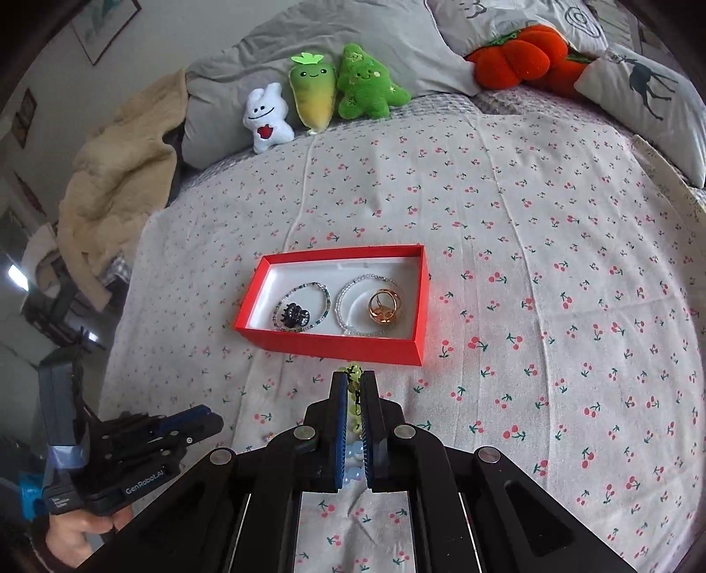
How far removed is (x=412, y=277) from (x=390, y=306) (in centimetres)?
3.3

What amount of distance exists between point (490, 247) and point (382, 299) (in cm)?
13.6

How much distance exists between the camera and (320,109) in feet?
1.62

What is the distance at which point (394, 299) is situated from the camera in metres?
0.23

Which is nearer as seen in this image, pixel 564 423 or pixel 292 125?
pixel 564 423

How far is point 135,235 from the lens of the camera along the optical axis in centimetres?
65.2

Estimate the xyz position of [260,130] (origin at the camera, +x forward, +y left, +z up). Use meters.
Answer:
(0.527, 0.227, 0.438)

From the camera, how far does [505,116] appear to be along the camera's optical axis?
344 mm

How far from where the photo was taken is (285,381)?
26.8 cm

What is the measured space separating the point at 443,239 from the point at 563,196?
7.98 inches

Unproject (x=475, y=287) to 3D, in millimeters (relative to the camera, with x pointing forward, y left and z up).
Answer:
(252, -120, 23)

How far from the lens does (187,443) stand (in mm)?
162

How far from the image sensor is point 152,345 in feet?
1.21

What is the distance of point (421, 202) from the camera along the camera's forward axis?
0.33m

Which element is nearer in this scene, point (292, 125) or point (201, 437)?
point (201, 437)

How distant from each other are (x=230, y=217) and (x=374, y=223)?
0.29 m

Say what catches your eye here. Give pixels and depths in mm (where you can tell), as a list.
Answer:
- beige blanket (115, 185)
- pale blue bead bracelet (353, 463)
- tiny gold earring (268, 437)
- orange plush (521, 55)
- red box (331, 346): 232 mm
- green bead bracelet (353, 399)

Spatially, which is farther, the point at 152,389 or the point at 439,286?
the point at 152,389
